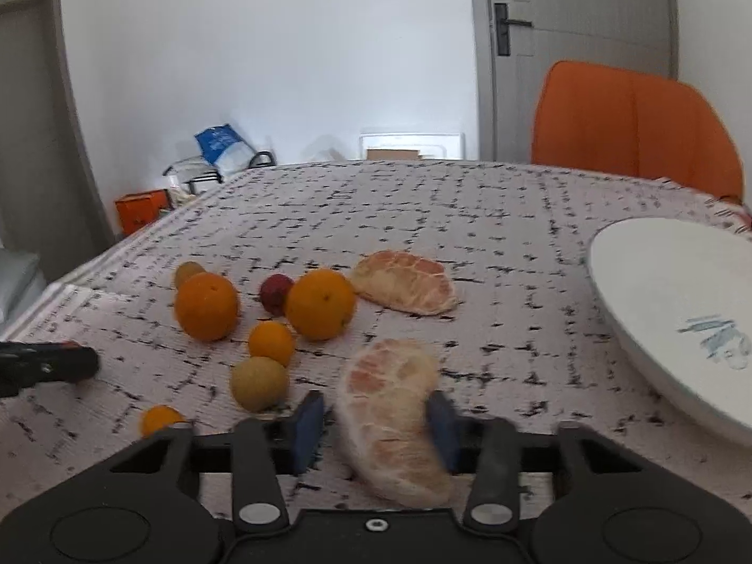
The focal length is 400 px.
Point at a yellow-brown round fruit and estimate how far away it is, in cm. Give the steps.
Pixel: (258, 380)
Endpoints: (248, 358), (270, 407)
Apparent size = √((270 - 248)² + (407 - 358)²) = 54 px
Actual size ≈ 2.5 cm
Distance = focal length × actual size / apparent size = 400 × 2.5 / 54 = 18.5 cm
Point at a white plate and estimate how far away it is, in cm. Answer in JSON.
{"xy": [693, 299], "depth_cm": 20.1}
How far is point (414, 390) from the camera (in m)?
0.129
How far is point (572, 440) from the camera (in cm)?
7.7
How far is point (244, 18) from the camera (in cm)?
146.0
